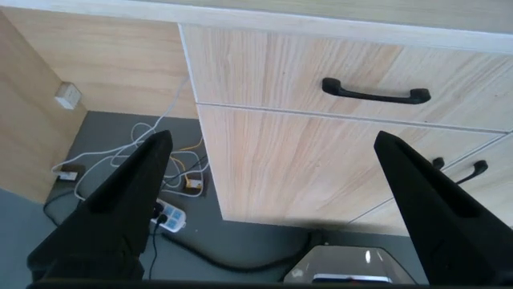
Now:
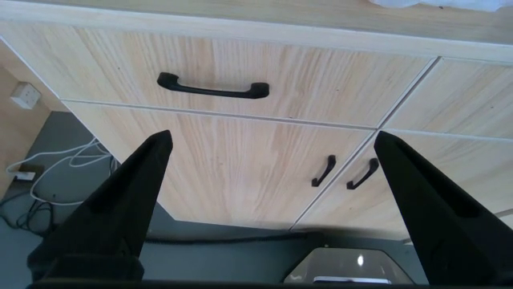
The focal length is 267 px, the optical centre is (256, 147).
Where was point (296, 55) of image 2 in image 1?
[480, 62]
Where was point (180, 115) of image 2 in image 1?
[313, 118]
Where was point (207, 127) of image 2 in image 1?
[331, 130]
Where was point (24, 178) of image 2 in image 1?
[67, 178]
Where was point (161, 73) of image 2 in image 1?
[325, 78]
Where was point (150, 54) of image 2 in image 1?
[328, 60]
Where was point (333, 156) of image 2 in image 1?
[440, 159]
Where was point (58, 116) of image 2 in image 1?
[96, 115]
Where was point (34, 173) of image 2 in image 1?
[76, 173]
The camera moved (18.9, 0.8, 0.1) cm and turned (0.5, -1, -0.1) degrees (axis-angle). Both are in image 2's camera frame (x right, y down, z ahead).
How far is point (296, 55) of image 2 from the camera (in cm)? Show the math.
Match in image 1: (480, 62)
Lens distortion: small
Corrected for the turn = (480, 62) rotated by (-0.5, 1, 0.1) degrees = (488, 64)
Shift in x = 488 − 296 = 192 px
Pixels from centre = 488 − 256 = 232 px
Depth = (focal length × move right − pixels from centre × move ahead) / shift = (267 × 18.9 − 232 × 0.1) / 192 = (5046.3 − 23.2) / 192 = 5023.1 / 192 = 26.2 cm
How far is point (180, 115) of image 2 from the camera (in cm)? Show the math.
Match in image 1: (313, 118)
Lens distortion: small
Corrected for the turn = (313, 118) rotated by (-0.5, 1, 0.1) degrees = (318, 120)
Shift in x = 318 − 180 = 138 px
Pixels from centre = 318 − 256 = 62 px
Depth = (focal length × move right − pixels from centre × move ahead) / shift = (267 × 18.9 − 62 × 0.1) / 138 = (5046.3 − 6.2) / 138 = 5040.1 / 138 = 36.5 cm
